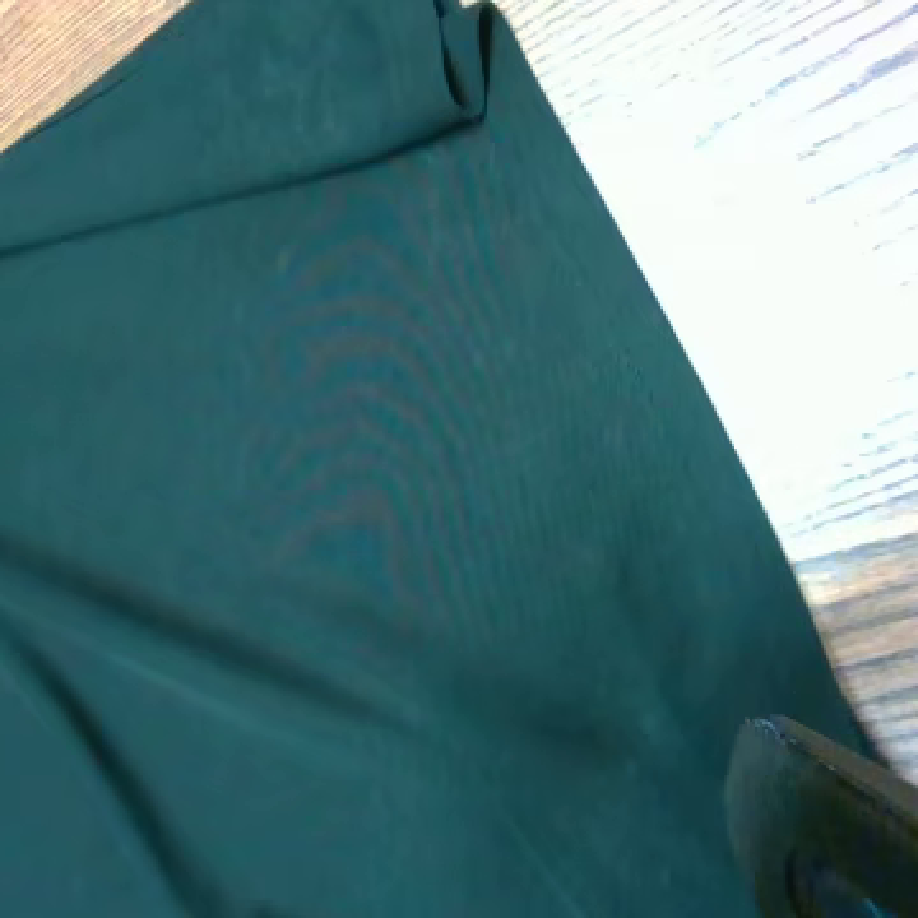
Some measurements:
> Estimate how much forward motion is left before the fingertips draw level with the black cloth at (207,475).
199 mm
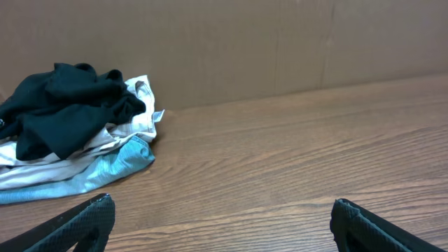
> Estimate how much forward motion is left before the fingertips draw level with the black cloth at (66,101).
257 mm
